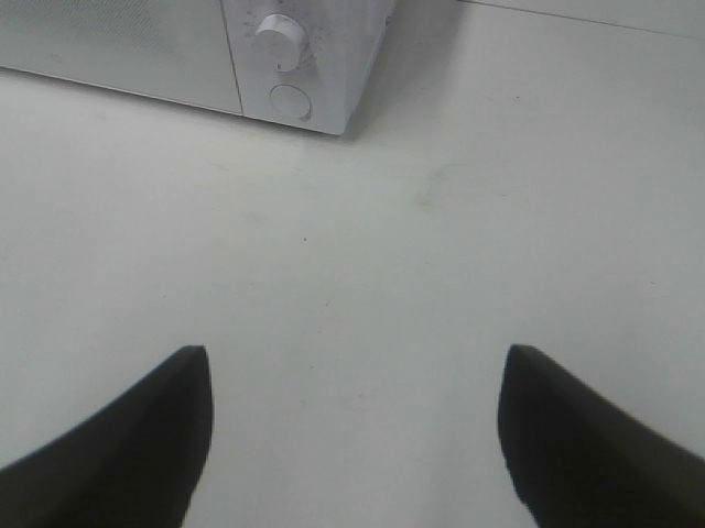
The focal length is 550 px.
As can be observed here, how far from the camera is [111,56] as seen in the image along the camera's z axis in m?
0.47

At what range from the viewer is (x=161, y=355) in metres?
0.39

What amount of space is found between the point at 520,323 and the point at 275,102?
266mm

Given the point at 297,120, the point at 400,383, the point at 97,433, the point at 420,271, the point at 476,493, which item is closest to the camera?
the point at 97,433

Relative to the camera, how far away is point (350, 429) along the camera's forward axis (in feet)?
1.18

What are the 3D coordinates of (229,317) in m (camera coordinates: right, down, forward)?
(-0.090, 0.055, 0.402)

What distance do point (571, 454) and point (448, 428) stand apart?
28.5 centimetres

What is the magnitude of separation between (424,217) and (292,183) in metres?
0.12

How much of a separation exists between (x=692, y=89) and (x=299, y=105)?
1.267ft

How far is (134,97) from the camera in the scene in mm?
524

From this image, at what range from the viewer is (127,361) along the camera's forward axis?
38.3 centimetres

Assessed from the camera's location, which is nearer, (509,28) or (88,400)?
(88,400)

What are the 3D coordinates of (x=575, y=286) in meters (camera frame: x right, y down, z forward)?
(0.169, 0.034, 0.420)

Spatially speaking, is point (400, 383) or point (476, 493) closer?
point (476, 493)

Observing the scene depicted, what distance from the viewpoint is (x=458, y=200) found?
0.46m

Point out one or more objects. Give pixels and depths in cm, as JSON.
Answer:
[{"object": "knob", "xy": [281, 33], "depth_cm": 38.4}]

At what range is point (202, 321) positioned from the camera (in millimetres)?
400

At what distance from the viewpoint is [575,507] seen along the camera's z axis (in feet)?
0.29
